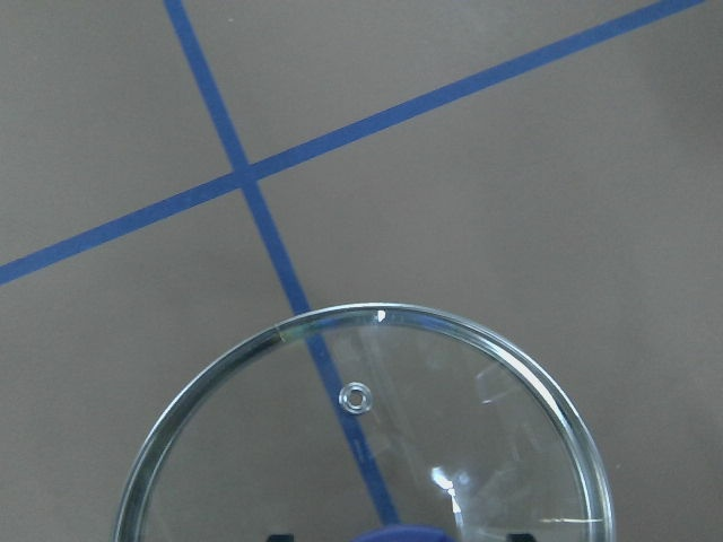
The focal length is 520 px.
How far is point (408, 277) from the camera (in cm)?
29.8
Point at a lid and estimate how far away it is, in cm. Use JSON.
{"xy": [373, 422], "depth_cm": 27.7}
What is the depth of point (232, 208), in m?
0.30
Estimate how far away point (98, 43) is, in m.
0.30
